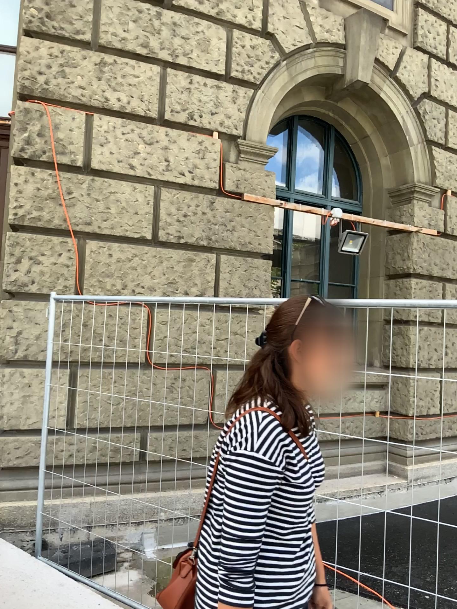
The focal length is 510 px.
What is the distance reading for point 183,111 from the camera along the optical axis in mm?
4339

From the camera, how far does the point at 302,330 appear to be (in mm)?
1304

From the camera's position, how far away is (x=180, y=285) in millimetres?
4273

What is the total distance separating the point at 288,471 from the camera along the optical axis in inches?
50.5

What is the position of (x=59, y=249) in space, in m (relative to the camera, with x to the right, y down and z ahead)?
(-1.31, -0.42, 3.93)

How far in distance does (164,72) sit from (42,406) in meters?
2.87

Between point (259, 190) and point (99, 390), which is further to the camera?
point (259, 190)

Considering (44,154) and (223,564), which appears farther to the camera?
(44,154)

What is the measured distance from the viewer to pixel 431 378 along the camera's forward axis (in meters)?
2.13

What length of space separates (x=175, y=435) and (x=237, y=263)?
1.57 metres

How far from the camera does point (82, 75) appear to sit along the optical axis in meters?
4.04

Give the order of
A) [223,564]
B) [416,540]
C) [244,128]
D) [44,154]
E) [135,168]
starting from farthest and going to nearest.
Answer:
[244,128] > [135,168] > [44,154] > [416,540] > [223,564]

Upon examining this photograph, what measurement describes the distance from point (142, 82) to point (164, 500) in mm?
3412

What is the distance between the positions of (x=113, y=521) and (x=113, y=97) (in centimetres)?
337

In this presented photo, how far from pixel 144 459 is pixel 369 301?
2.60 metres

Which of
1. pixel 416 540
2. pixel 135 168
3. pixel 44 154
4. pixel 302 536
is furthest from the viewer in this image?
pixel 135 168

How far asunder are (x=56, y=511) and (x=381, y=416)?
8.99 ft

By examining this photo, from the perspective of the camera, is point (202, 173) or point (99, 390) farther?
point (202, 173)

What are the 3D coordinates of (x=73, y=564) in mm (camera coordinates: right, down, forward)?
(-1081, 1812, 3559)

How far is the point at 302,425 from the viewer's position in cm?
132

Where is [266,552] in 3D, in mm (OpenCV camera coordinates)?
(92, 598, 1231)

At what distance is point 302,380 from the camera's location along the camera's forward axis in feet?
4.34

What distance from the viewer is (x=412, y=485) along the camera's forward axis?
2136mm
